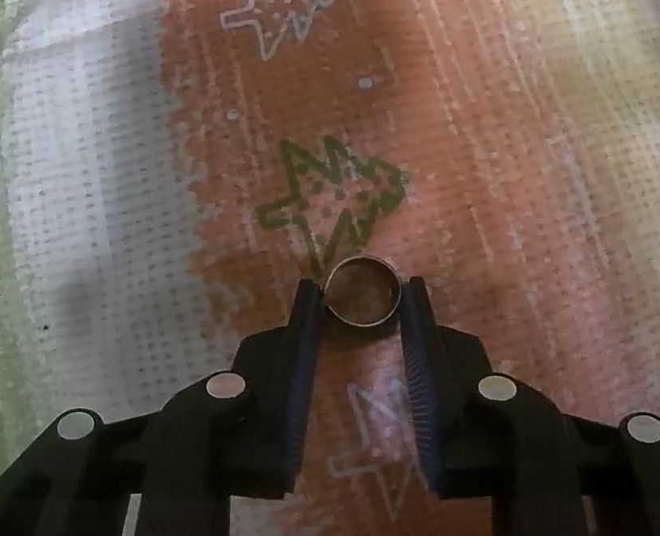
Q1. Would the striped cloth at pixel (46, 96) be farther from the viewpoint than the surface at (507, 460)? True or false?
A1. True

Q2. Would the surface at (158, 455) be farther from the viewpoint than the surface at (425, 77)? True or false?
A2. False

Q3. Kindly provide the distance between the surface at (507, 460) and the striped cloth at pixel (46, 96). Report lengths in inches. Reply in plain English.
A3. Estimated: 6.7 inches.

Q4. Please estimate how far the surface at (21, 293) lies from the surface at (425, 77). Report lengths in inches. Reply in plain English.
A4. It comes to 5.7 inches.

